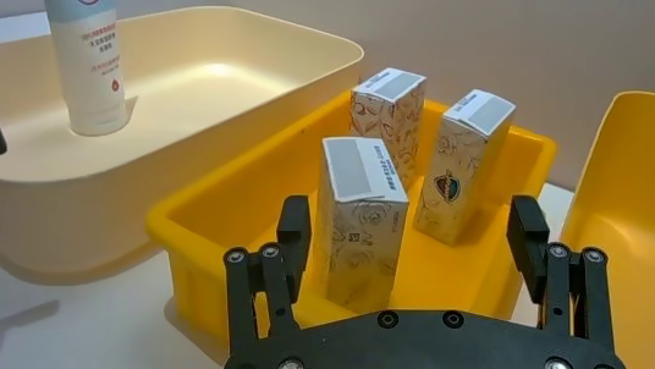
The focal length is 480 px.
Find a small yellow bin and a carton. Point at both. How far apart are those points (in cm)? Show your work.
Small yellow bin: pixel (230, 209), depth ≈ 30.0 cm
Carton: pixel (472, 130), depth ≈ 30.8 cm
Offset across the image ≈ 16.1 cm
Depth offset = 30.8 - 30.0 = 0.8 cm
Total distance = √(offset across the image² + depth offset²) = √(16.1² + 0.8²) = 16.1 cm
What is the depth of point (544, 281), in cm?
14.2
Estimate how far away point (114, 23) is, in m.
0.43
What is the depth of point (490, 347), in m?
0.11
